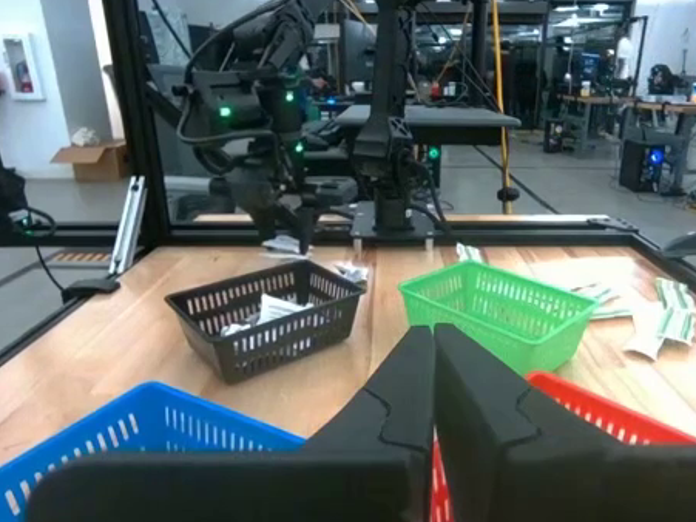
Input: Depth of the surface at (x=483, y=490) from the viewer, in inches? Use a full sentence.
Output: From where the picture was taken, the surface at (x=483, y=490) is about 3 in away.
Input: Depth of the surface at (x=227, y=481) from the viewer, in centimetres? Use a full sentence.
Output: The surface at (x=227, y=481) lies at roughly 4 cm from the camera.
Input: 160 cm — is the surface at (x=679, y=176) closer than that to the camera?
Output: No
